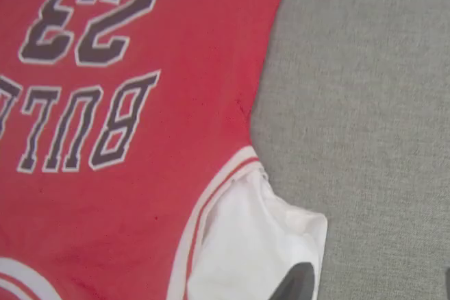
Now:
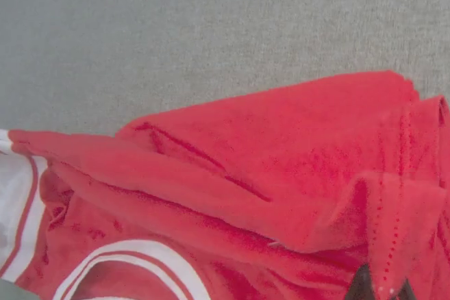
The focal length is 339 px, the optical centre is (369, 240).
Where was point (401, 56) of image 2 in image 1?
[257, 110]
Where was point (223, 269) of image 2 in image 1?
[82, 282]
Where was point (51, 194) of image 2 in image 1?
out of view
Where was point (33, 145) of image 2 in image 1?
out of view
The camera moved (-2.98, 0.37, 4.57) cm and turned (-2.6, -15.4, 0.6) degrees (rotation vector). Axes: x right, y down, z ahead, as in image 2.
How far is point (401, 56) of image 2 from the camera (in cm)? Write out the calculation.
Match in image 1: (257, 110)
Lens distortion: small
Without the rotation = (257, 110) rotated by (2.6, 15.4, -0.6) degrees = (349, 100)
Shift in x = 349 − 401 = -52 px
Pixels from centre = 349 − 369 = -20 px
Depth = (focal length × move right − pixels from centre × move ahead) / shift = (339 × (-2.98) − (-20) × 4.57) / (-52) = (-1010.22 − (-91.4)) / (-52) = -918.82 / (-52) = 17.7 cm
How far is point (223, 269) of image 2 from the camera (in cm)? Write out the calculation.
Match in image 1: (82, 282)
Lens distortion: too large to triangulate
Estimated depth ≈ 19.2 cm
